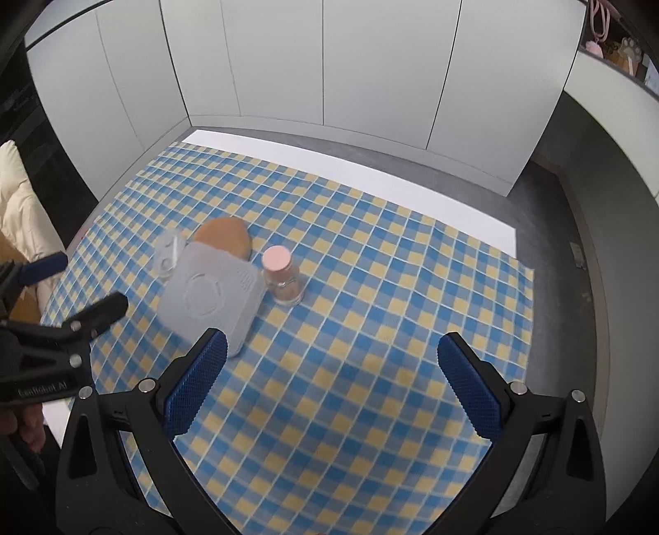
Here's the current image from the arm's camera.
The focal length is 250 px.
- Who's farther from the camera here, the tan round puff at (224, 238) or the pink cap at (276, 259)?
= tan round puff
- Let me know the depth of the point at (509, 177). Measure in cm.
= 87.1
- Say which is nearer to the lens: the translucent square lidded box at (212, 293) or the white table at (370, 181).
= translucent square lidded box
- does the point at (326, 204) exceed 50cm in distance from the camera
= no
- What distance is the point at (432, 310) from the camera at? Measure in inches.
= 8.3
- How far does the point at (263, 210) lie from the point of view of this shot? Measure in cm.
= 27.1
